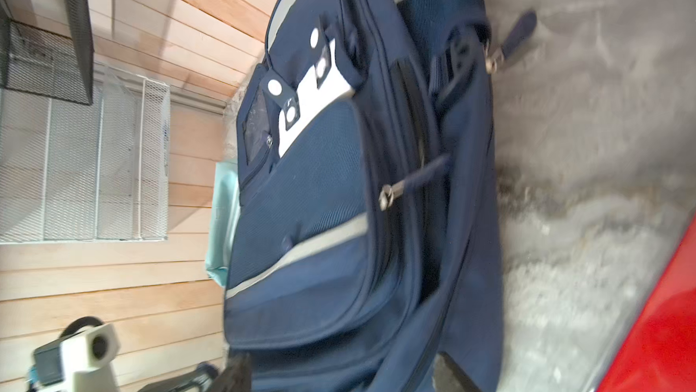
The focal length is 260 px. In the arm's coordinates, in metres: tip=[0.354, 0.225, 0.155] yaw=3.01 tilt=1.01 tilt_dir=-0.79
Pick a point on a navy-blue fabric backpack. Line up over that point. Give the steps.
Navy-blue fabric backpack: at (365, 284)
Where the gripper would land: (498, 303)
Gap right in the image ≈ -0.031 m
Gap up in the image ≈ 0.019 m
Image right, in the arm's axes = (cos(yaw), sin(yaw)) = (cos(3.01), sin(3.01)) = (-0.991, 0.131)
Image up, in the arm's axes = (-sin(yaw), cos(yaw)) = (-0.131, -0.991)
Move = gap right × image right + gap up × image up = -0.031 × (-0.991, 0.131) + 0.019 × (-0.131, -0.991) = (0.028, -0.023) m
Target = tip + move = (0.354, 0.225) + (0.028, -0.023) = (0.382, 0.202) m
Length of the move = √(0.028² + (-0.023)²) = 0.036 m
Lined up before the move (within 0.02 m)? 0.036 ≥ 0.02, so no
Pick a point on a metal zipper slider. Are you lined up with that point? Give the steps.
Metal zipper slider: at (522, 30)
Where the gripper would land: (498, 303)
Gap right in the image ≈ 0.025 m
Gap up in the image ≈ 0.169 m
Image right, in the arm's axes = (cos(yaw), sin(yaw)) = (cos(3.01), sin(3.01)) = (-0.991, 0.131)
Image up, in the arm's axes = (-sin(yaw), cos(yaw)) = (-0.131, -0.991)
Move = gap right × image right + gap up × image up = 0.025 × (-0.991, 0.131) + 0.169 × (-0.131, -0.991) = (-0.047, -0.164) m
Target = tip + move = (0.354, 0.225) + (-0.047, -0.164) = (0.307, 0.061) m
Length of the move = √((-0.047)² + (-0.164)²) = 0.171 m
Lined up (within 0.02 m)? 0.171 ≥ 0.02, so no
